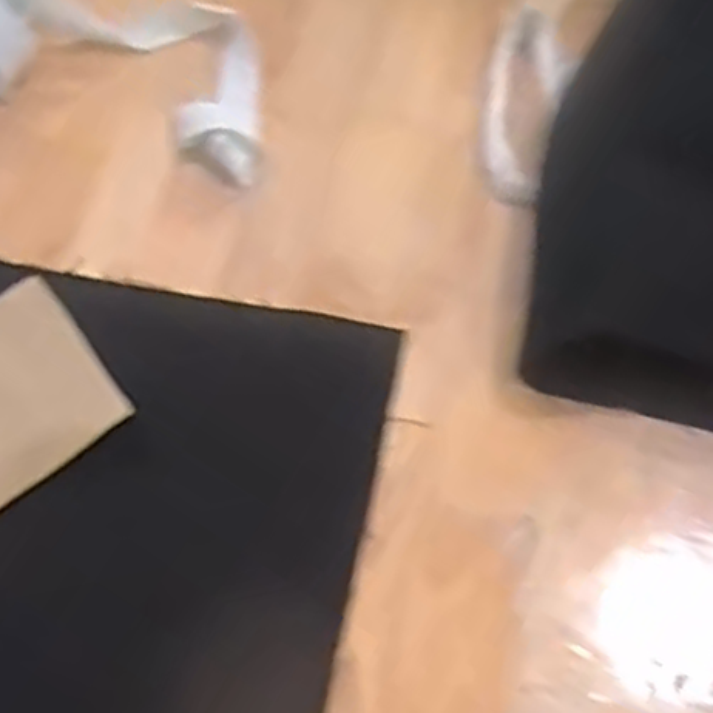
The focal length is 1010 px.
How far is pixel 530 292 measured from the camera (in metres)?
0.615

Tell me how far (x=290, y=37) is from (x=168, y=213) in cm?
17.4

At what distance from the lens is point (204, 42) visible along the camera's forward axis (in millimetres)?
713

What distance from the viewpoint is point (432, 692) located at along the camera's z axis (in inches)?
19.28

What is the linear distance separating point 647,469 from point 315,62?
0.350 m

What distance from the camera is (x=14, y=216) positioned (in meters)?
0.619

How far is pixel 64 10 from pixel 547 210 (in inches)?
14.07

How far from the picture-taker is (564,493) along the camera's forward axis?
21.91 inches

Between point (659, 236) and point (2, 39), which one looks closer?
point (659, 236)

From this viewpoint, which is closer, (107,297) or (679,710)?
(679,710)

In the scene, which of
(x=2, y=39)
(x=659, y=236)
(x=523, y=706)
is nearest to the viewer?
(x=523, y=706)

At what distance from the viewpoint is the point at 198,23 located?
0.720m

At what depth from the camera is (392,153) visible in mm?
670

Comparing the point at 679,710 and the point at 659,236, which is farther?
the point at 659,236

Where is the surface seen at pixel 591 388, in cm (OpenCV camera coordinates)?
(12.6, 1.9, 58.4)

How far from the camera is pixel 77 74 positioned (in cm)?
69.1

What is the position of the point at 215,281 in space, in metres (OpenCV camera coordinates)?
(-0.086, -0.045, 0.612)

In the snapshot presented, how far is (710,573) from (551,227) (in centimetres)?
21.3

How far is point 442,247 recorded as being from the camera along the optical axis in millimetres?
636

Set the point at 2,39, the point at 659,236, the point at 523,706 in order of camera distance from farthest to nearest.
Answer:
the point at 2,39, the point at 659,236, the point at 523,706

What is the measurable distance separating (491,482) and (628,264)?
0.468 ft

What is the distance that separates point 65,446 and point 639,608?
30.2 cm

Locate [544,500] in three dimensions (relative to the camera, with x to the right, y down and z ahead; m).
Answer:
(0.097, 0.077, 0.553)
